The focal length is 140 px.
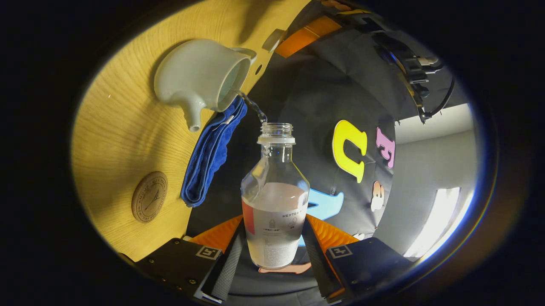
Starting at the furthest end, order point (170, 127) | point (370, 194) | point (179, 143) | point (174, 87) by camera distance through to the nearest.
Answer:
1. point (370, 194)
2. point (179, 143)
3. point (170, 127)
4. point (174, 87)

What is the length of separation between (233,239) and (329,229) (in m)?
0.08

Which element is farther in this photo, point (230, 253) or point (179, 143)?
point (179, 143)

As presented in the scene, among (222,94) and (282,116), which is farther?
(282,116)

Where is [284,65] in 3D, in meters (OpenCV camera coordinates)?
(0.049, -0.465, 0.483)

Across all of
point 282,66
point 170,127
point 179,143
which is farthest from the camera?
point 282,66

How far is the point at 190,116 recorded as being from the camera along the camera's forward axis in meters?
0.07

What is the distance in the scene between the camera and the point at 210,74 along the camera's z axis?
2.47 inches

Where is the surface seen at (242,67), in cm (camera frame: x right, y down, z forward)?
(-2.7, -8.9, 9.4)

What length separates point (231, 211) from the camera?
43.3 centimetres

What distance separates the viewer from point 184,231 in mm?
331

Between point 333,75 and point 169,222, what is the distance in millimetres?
880

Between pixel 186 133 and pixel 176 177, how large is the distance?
0.09 m

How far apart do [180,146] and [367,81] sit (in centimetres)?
91.3

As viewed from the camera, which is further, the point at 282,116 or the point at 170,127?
the point at 282,116

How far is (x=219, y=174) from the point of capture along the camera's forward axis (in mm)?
449

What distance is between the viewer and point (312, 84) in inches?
20.70

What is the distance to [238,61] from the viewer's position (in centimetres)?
6.6

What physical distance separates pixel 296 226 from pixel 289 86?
1.954ft

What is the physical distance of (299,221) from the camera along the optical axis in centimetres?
9.8

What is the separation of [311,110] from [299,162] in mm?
271

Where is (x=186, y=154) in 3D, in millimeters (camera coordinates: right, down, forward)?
(-155, -5, 207)

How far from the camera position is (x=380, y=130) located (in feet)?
2.17
